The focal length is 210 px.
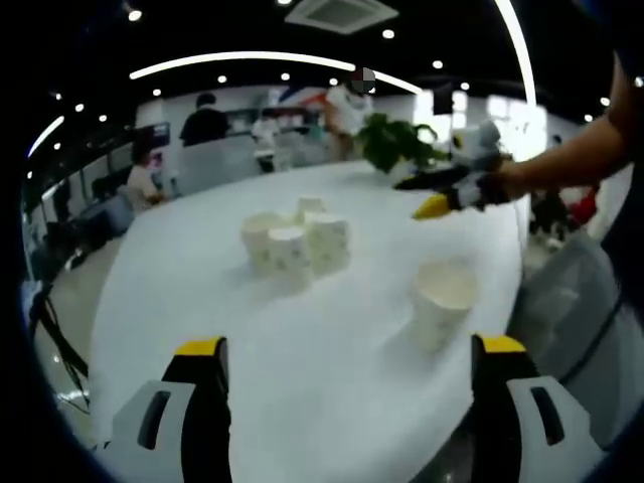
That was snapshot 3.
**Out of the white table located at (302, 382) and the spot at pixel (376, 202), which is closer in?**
white table located at (302, 382)

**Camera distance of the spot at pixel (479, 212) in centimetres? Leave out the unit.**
61.1

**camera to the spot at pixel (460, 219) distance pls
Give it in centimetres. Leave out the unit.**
55.1

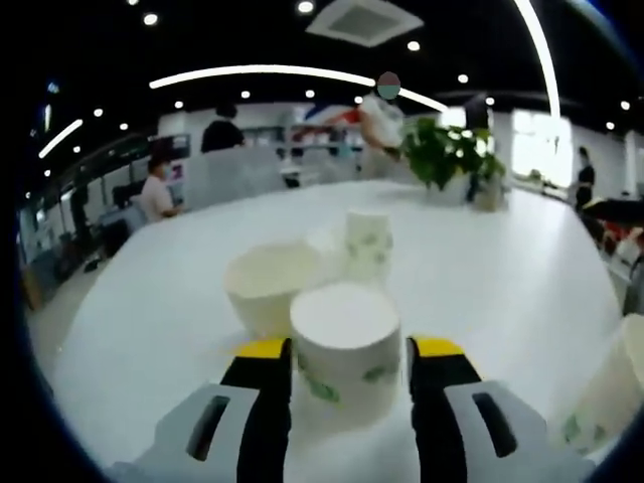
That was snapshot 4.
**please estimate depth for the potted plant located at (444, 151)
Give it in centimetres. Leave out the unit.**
54.9

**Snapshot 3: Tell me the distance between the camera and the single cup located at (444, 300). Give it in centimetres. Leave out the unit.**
16.9

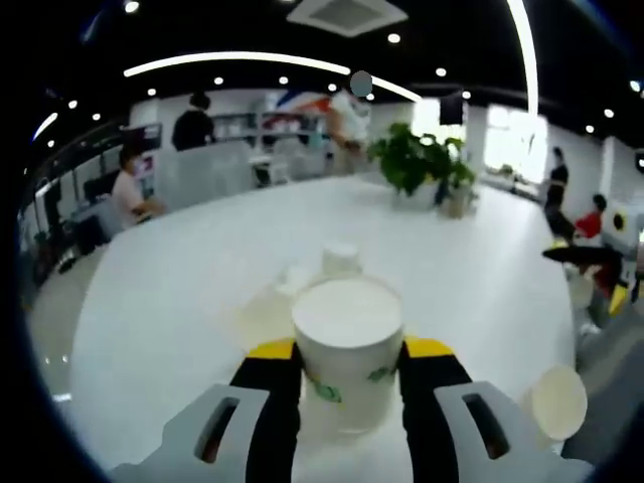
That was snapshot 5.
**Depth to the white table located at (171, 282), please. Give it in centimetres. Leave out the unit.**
31.4

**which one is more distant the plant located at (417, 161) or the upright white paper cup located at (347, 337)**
plant

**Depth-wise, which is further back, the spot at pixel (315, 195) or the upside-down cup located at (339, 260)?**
spot at pixel (315, 195)

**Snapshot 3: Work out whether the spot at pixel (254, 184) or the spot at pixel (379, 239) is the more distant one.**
spot at pixel (254, 184)

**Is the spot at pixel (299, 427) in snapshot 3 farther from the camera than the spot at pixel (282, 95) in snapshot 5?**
no

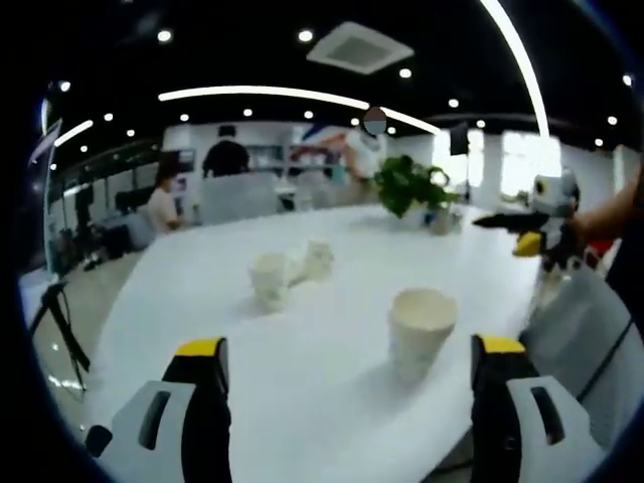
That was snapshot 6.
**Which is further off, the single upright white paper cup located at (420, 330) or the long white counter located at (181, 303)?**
long white counter

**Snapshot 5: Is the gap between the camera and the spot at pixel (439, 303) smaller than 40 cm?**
yes

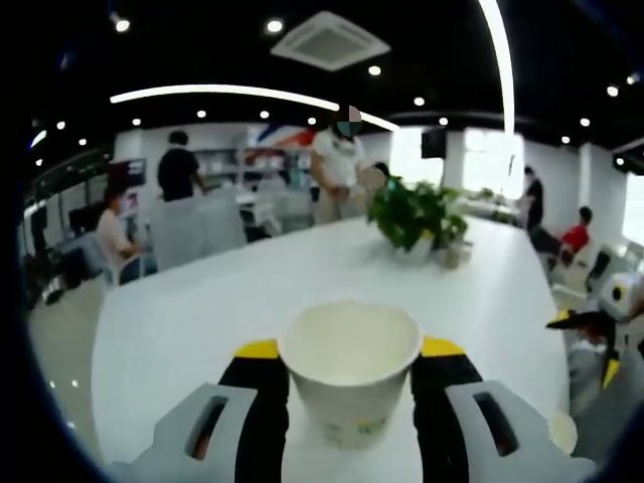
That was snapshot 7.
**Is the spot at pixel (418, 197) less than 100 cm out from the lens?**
yes

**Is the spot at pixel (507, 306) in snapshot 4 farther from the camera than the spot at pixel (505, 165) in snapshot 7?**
no

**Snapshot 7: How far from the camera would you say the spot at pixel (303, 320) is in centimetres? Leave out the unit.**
10.2

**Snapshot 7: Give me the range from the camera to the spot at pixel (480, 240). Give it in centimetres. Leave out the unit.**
103.9

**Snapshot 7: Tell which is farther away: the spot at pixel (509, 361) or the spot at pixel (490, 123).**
spot at pixel (490, 123)

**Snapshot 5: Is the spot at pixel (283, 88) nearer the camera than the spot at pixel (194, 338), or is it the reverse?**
spot at pixel (194, 338)

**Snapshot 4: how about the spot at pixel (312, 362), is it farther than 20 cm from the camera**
no

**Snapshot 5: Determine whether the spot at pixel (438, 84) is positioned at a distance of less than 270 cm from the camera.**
no

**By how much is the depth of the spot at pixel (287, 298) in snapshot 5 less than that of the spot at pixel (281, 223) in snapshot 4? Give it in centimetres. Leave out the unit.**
29.6

